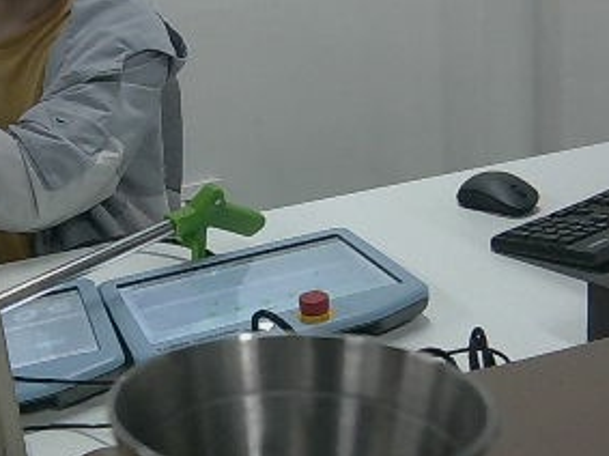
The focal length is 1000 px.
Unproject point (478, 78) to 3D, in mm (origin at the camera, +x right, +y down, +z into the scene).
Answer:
(463, -401, 2731)

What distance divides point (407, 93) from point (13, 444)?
2.38 meters

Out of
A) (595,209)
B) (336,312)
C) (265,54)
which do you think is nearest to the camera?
(336,312)

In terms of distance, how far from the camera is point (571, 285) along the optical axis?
1.05m

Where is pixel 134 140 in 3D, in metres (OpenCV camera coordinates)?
(-0.223, -0.115, 1.300)

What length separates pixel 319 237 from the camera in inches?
45.18

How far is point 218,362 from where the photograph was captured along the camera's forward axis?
0.18 metres

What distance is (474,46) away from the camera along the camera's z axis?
8.855 ft

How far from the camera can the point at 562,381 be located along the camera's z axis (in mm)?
661

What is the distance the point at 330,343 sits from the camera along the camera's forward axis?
18.4 cm

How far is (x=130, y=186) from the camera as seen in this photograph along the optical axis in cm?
137.1

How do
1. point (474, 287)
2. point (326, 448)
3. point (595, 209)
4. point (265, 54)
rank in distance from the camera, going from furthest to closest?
point (265, 54)
point (595, 209)
point (474, 287)
point (326, 448)

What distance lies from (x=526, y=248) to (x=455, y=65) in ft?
5.74

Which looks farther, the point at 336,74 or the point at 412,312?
the point at 336,74

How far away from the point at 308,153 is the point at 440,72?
1.451 feet

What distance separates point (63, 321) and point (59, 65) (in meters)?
0.45

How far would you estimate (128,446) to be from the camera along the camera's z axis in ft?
0.48

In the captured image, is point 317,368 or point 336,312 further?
point 336,312

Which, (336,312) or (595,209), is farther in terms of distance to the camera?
(595,209)

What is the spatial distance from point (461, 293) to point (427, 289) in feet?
0.23

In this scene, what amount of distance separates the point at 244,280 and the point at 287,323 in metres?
0.14

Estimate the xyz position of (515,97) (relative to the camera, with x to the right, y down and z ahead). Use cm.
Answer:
(52.4, -32.6, 256.0)

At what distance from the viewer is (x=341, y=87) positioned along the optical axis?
2.74m
